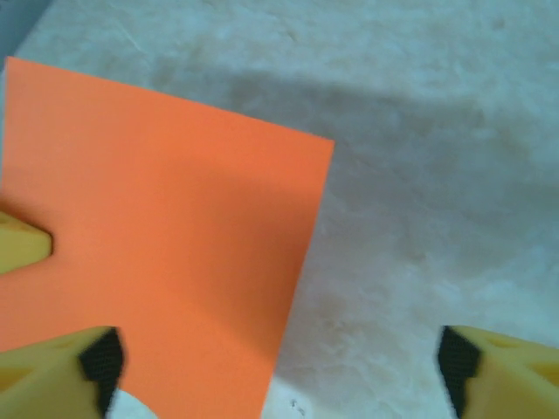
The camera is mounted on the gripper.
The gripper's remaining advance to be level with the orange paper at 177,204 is 0.09 m.
